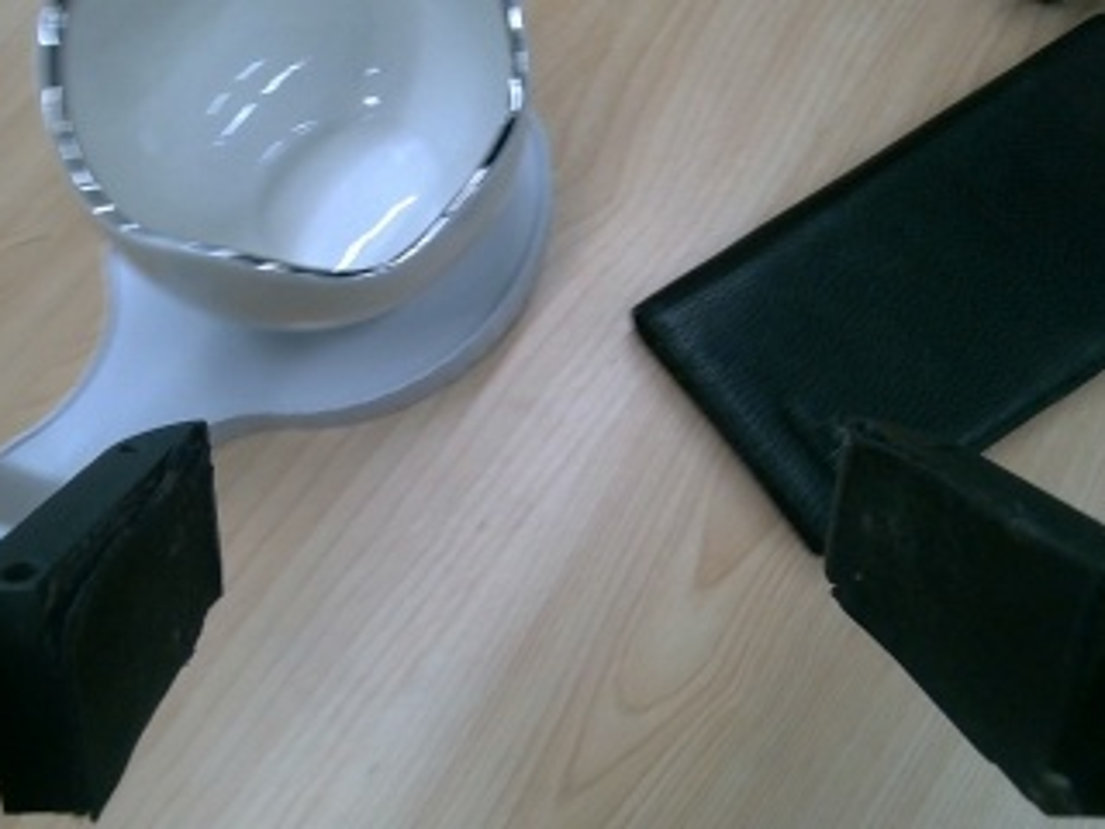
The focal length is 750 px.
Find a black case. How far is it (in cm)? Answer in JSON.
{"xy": [958, 281], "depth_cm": 22.6}
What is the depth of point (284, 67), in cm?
26.0
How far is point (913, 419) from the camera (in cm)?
21.7
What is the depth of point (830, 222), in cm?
23.8
